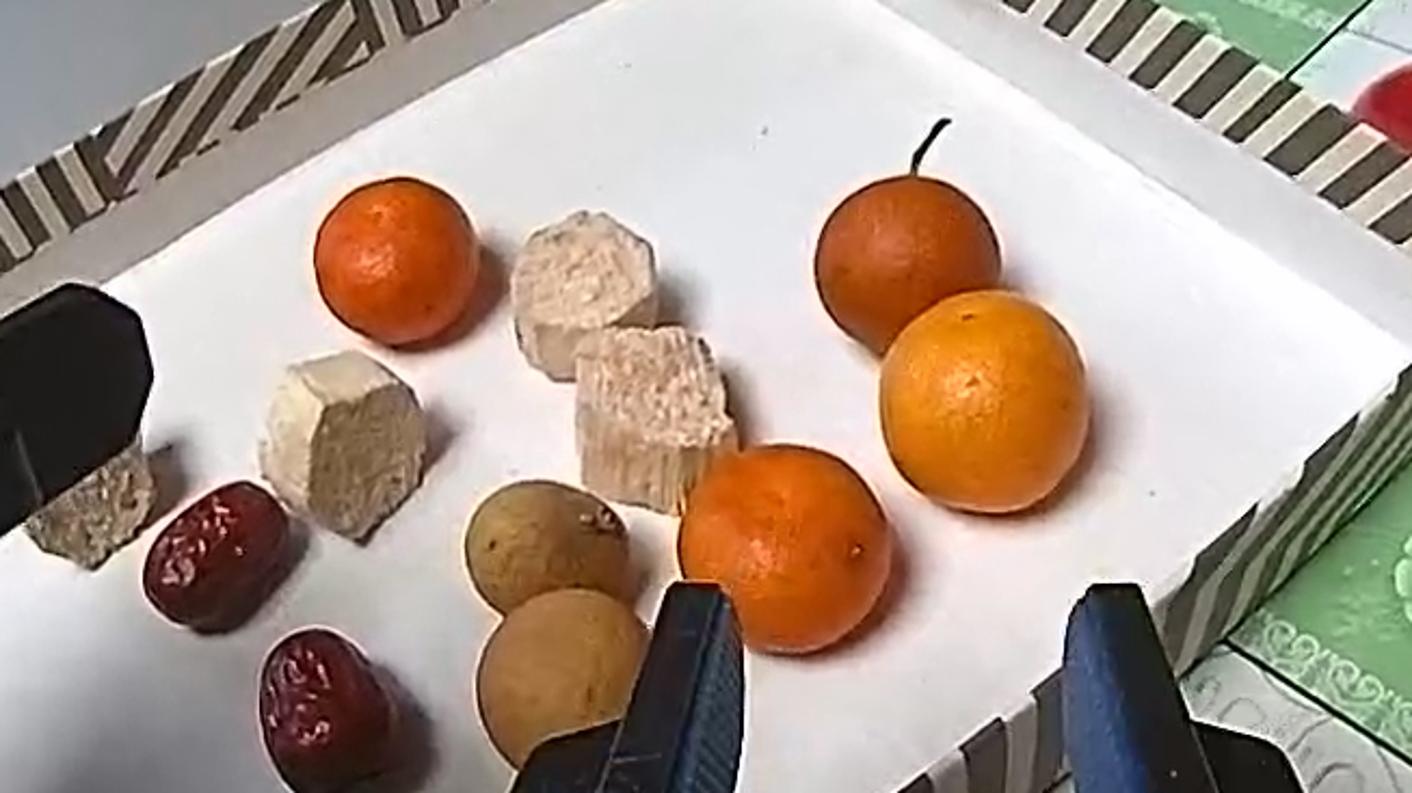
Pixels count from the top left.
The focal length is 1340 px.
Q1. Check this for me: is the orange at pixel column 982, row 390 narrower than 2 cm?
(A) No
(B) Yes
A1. (A)

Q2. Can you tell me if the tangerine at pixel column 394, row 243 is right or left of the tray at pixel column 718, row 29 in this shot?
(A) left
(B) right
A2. (A)

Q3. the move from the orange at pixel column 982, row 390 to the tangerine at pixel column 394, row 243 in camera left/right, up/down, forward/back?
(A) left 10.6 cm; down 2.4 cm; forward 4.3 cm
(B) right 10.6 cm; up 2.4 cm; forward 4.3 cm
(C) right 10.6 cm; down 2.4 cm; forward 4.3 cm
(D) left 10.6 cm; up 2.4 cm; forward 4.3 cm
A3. (D)

